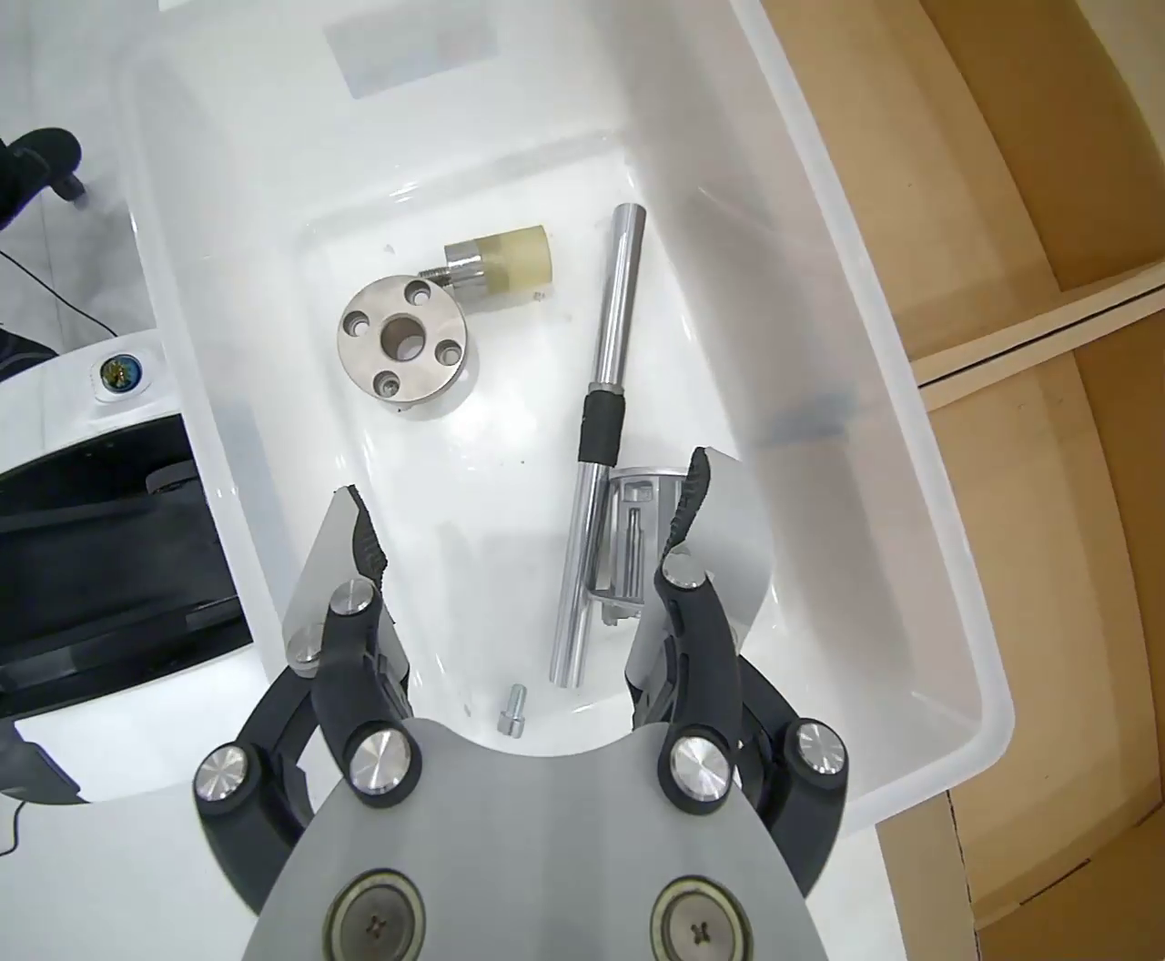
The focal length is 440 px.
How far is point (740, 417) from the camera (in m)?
0.213
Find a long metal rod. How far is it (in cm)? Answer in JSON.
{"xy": [610, 364], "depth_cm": 20.9}
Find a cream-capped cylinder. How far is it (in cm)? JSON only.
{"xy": [501, 259], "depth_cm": 19.4}
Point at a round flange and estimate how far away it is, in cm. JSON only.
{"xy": [402, 340], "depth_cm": 19.5}
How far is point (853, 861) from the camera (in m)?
0.211
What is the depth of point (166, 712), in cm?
49.3
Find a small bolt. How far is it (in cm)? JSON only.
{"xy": [511, 710], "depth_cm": 20.7}
